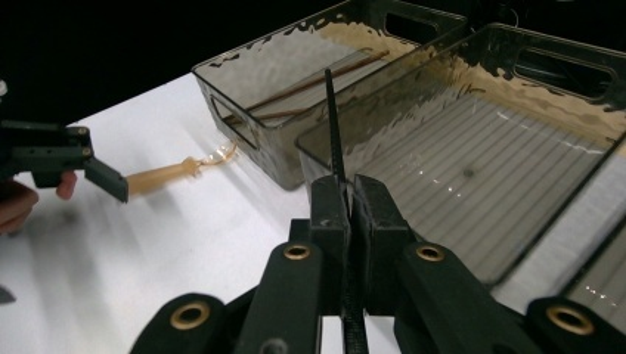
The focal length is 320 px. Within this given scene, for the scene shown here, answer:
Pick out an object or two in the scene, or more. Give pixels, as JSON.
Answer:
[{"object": "stick", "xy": [331, 126]}]

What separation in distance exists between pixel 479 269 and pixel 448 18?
10.77 inches

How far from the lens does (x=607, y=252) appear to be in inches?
8.86

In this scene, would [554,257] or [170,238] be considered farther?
[170,238]

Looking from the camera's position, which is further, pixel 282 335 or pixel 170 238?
pixel 170 238

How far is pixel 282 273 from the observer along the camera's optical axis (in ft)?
0.204

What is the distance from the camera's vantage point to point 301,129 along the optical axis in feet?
0.856

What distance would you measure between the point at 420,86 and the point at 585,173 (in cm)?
15.9

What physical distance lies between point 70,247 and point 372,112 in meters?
0.299

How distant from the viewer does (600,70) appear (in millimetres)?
278

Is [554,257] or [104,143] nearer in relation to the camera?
[554,257]

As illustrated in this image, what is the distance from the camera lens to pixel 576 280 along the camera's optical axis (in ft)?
0.705

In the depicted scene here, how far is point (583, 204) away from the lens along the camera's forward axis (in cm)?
25.3

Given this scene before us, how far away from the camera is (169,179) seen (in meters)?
0.330

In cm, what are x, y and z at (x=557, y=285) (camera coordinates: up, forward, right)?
(-7.3, 21.4, 16.5)

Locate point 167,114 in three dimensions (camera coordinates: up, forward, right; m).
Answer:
(0.082, 0.421, -0.191)

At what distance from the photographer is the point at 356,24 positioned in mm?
447

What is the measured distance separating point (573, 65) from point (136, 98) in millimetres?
523
